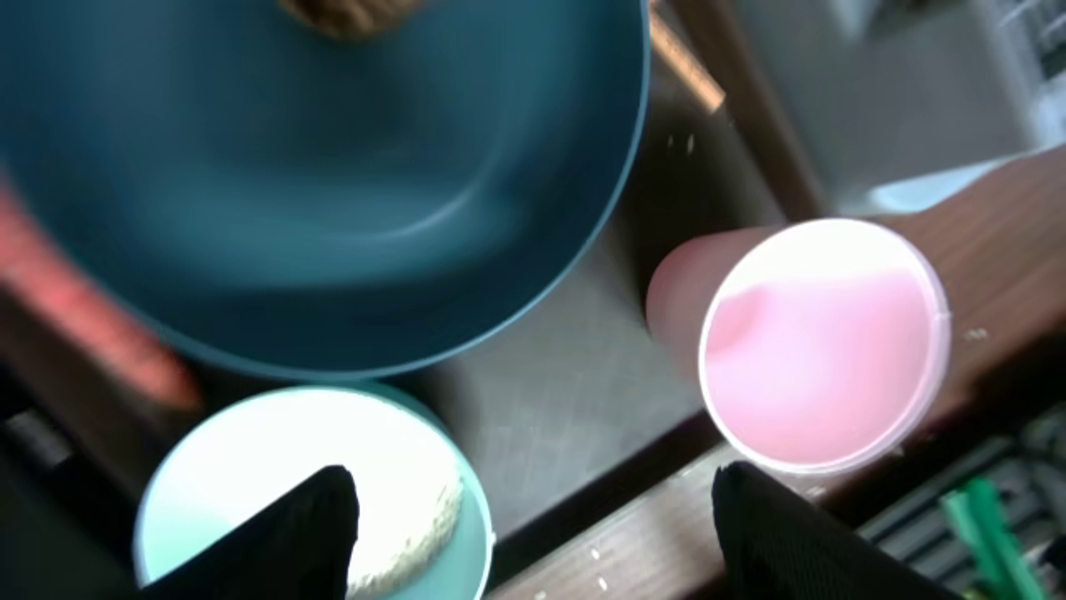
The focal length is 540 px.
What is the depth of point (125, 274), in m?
0.169
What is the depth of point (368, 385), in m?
0.197
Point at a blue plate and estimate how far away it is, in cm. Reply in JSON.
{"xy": [327, 199], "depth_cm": 21.2}
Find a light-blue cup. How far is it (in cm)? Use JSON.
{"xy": [179, 527], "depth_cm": 19.1}
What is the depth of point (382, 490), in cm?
23.0
